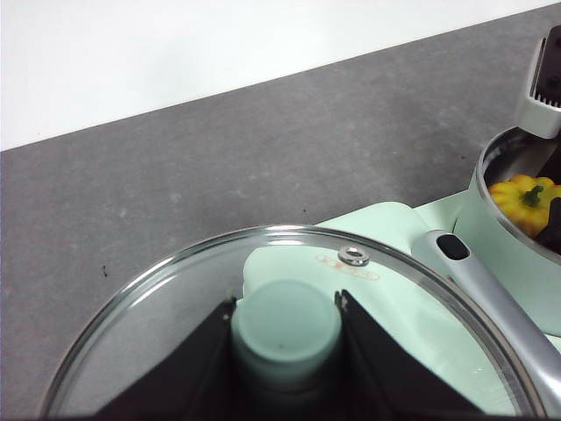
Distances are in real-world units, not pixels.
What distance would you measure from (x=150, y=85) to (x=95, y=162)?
142 millimetres

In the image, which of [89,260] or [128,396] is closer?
[128,396]

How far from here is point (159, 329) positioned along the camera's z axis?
0.510ft

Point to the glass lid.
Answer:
(175, 308)

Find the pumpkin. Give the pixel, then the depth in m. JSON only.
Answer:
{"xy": [524, 197], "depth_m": 0.312}

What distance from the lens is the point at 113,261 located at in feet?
1.449

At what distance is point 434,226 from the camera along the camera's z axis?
0.379 m

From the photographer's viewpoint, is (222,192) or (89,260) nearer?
(89,260)

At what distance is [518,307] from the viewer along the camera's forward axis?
251 mm

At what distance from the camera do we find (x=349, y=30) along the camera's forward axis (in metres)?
0.661

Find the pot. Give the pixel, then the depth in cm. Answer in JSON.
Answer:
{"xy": [500, 241], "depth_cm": 28.5}

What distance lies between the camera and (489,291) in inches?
10.18

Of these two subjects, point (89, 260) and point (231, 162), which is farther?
point (231, 162)

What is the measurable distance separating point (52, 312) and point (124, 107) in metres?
0.328

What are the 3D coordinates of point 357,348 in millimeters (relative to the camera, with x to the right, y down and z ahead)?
(15, 30, 86)

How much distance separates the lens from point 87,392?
134mm

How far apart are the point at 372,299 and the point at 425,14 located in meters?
0.685

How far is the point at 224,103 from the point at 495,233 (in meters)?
0.460

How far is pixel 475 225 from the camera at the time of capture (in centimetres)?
31.3

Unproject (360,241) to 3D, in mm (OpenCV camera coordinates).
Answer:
(34, 14, 182)
